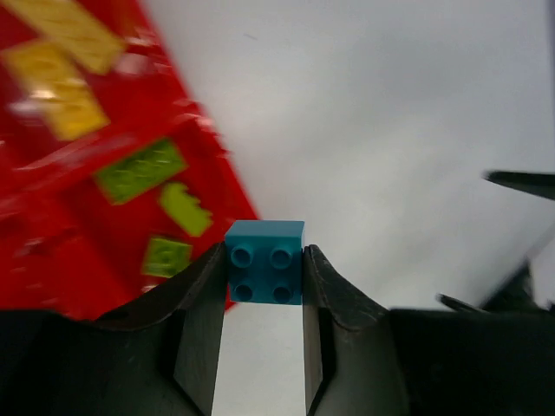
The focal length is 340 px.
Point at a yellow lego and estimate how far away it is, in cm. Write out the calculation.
Location: (53, 82)
Edges: (36, 101), (77, 72)
Span in the image = sqrt((77 - 36)**2 + (101 - 72)**2) = 50 px
Real span ~ 3.6 cm
Distance = focal length * real span / span in the image = 340 * 3.6 / 50 = 24.5 cm
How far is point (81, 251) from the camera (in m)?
0.21
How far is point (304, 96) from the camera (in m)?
0.35
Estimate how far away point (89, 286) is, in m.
0.21
